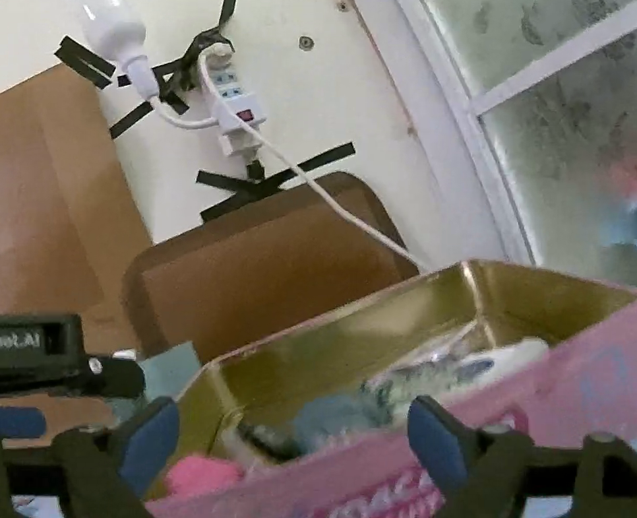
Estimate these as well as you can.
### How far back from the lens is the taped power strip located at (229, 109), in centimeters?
59.5 cm

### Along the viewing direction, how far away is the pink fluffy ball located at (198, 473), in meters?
0.256 m

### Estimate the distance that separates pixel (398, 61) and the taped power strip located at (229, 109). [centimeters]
27.9 cm

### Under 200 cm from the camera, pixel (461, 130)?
yes

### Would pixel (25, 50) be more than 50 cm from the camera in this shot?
yes

